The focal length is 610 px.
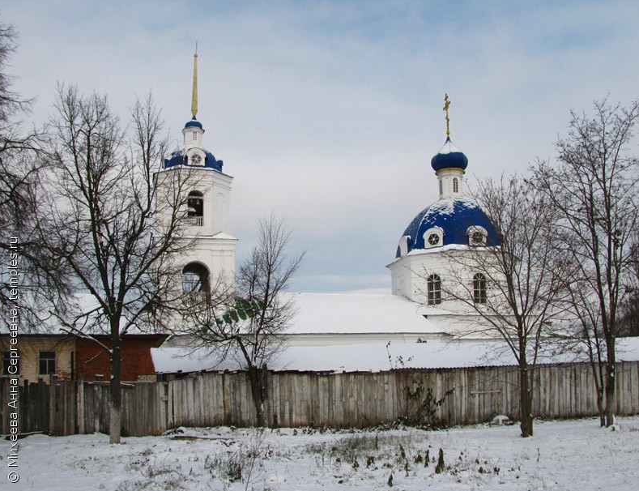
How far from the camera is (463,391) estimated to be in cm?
1743

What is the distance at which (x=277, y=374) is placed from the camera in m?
17.0

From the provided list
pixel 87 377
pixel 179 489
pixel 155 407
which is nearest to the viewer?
pixel 179 489

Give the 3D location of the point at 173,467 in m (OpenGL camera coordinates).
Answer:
(-2.36, -3.60, -9.86)

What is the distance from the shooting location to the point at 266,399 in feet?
55.1

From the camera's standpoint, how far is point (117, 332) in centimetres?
1261

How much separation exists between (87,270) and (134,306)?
4.10ft

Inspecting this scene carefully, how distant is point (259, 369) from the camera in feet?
55.6

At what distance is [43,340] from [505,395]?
58.0ft

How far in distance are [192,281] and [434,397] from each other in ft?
24.9

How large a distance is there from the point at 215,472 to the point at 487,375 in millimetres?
10489

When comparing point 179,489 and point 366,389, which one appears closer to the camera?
point 179,489

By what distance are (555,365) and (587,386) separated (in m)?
1.29

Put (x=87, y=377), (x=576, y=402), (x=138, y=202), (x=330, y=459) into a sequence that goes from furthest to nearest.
(x=87, y=377) → (x=576, y=402) → (x=138, y=202) → (x=330, y=459)

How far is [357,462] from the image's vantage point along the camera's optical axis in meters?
10.3

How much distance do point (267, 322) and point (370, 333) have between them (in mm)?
10835

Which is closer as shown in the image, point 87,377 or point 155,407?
point 155,407

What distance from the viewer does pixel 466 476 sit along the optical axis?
9017 millimetres

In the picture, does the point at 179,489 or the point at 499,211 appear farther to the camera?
the point at 499,211

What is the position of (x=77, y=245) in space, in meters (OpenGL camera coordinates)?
(-4.87, 0.01, -12.25)

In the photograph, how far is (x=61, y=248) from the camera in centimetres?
1218

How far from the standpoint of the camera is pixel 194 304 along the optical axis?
1366 centimetres

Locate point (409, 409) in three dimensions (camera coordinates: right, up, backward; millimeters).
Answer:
(2521, -4600, -17086)
